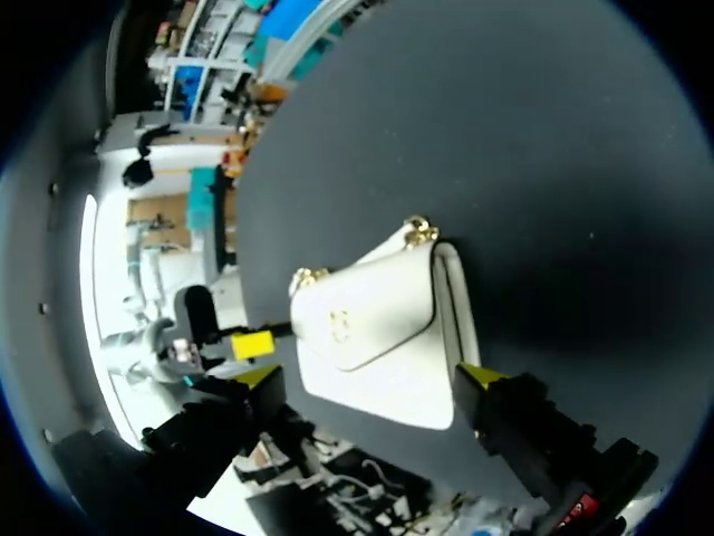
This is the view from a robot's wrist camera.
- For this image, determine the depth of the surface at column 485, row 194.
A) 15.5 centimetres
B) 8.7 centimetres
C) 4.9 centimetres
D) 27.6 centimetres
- A) 15.5 centimetres
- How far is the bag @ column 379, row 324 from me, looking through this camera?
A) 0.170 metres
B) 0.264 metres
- A) 0.170 metres
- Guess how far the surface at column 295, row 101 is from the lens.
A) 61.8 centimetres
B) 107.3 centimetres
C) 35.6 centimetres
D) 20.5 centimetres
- C) 35.6 centimetres
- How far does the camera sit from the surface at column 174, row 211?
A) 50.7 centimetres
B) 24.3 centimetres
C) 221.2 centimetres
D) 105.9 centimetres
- C) 221.2 centimetres
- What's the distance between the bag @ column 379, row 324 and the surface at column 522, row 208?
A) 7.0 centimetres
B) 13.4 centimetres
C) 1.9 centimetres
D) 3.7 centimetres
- B) 13.4 centimetres
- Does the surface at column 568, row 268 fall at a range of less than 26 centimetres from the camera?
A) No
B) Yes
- B) Yes
